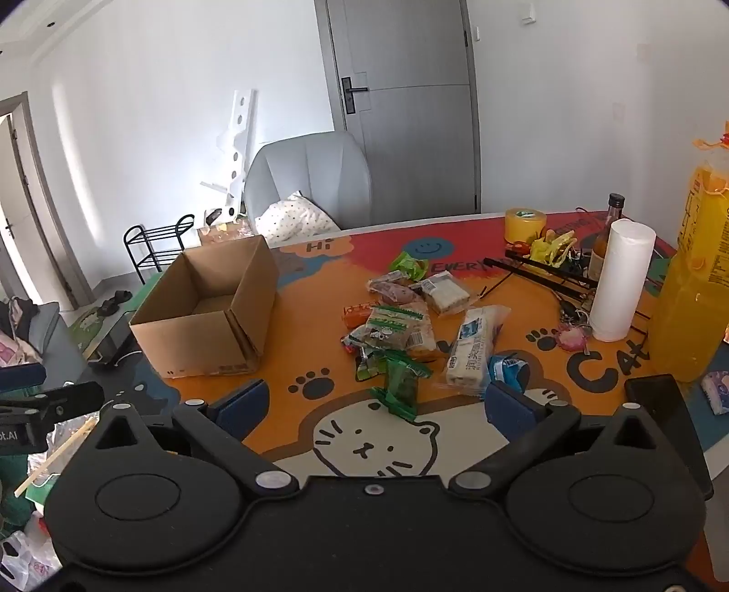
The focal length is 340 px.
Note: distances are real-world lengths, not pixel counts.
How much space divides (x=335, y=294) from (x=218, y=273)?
20.3 cm

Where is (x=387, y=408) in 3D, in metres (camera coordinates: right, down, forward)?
(0.013, 0.108, 0.330)

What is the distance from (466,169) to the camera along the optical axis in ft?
6.56

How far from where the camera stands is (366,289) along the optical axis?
0.52 meters

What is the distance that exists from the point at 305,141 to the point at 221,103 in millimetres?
1065

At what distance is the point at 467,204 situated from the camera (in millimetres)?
2133

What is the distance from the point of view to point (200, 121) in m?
1.74

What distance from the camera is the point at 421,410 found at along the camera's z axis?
328 millimetres

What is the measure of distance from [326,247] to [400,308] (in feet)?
1.02

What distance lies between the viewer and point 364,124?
183.8 centimetres

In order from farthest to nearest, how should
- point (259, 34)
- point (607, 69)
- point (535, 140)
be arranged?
point (259, 34)
point (535, 140)
point (607, 69)

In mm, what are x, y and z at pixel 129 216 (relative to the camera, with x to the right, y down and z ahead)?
(-1884, -648, 2051)

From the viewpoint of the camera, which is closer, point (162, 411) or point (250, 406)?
point (250, 406)

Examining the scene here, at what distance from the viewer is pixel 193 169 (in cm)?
191.0

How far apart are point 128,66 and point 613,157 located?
2720 mm

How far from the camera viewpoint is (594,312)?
363 mm

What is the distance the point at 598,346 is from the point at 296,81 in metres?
2.02

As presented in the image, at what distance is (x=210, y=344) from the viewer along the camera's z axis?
362 millimetres

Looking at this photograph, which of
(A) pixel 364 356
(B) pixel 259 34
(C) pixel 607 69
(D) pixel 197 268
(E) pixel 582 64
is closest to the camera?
(A) pixel 364 356

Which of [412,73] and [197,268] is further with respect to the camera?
[412,73]

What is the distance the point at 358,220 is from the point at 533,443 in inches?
44.90

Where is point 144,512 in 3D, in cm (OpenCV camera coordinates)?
(-3.9, 3.6, 3.9)

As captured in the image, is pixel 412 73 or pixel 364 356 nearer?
pixel 364 356
